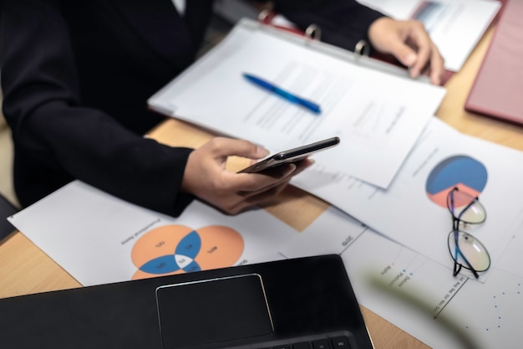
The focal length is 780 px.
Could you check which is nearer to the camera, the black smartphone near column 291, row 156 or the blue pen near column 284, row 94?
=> The black smartphone.
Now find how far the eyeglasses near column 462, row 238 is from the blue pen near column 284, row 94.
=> Approx. 31.4 centimeters.
